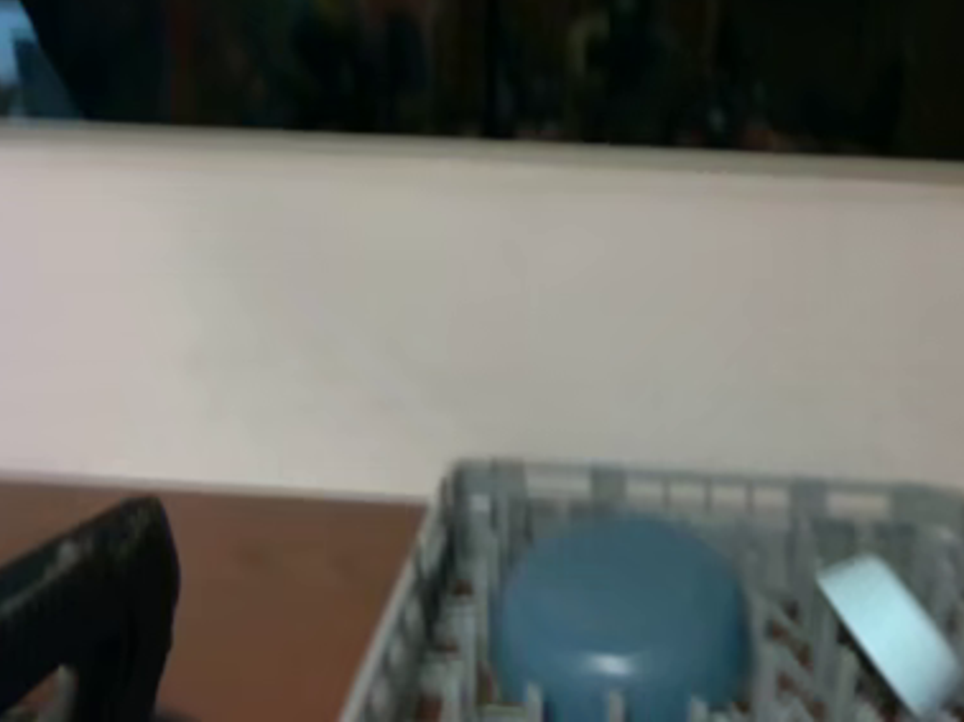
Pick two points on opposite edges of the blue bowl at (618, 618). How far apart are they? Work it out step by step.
Physical size ≈ 18.3 cm
Edge pixels: (493, 618), (745, 618)
Apparent size = 745 - 493 = 252 px
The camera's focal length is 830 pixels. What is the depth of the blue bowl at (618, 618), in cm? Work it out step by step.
Depth = focal length · physical size / apparent size = 830 · 18.3 / 252 = 60.3 cm
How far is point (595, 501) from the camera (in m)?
0.780
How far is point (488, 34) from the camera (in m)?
0.761
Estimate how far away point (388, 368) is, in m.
0.846
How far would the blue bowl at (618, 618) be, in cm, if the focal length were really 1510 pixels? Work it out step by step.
Depth = focal length · physical size / apparent size = 1510 · 18.3 / 252 = 109.7 cm
